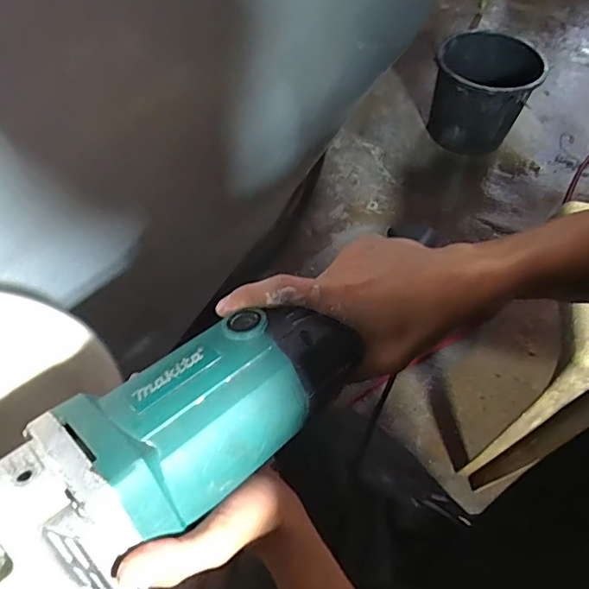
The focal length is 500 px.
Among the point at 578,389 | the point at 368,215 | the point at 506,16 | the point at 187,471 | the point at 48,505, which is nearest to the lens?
the point at 48,505

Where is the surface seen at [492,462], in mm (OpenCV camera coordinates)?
(330, 280, 838)

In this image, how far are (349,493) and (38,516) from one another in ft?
1.396

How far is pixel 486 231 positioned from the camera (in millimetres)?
1323

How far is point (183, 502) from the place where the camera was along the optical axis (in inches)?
10.14

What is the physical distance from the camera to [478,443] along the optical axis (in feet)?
3.197

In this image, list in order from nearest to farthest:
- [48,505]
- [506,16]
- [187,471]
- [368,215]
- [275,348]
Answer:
[48,505]
[187,471]
[275,348]
[368,215]
[506,16]

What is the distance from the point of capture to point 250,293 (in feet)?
1.033

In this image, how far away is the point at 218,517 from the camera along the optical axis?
27.5cm

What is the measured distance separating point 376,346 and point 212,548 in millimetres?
152

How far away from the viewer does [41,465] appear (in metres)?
0.239

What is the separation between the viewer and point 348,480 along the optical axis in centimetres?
61.0

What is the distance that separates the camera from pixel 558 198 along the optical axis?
4.529 ft

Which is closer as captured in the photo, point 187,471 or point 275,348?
point 187,471

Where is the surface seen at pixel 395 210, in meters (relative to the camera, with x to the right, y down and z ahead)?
(0.256, -0.214, 1.280)

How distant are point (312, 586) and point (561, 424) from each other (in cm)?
50.4

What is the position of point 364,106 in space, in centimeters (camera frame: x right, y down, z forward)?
(19.4, -52.3, 140.1)

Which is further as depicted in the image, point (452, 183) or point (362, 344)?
point (452, 183)

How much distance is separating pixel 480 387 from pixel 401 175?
0.612 m

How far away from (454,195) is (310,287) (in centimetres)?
112.7

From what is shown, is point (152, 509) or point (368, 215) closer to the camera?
point (152, 509)

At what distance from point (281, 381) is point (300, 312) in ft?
0.153

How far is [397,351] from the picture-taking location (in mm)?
328
